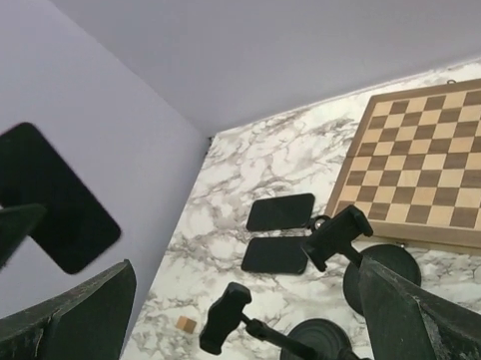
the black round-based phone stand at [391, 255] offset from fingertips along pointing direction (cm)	23.6
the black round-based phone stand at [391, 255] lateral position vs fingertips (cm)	19.1 to the right
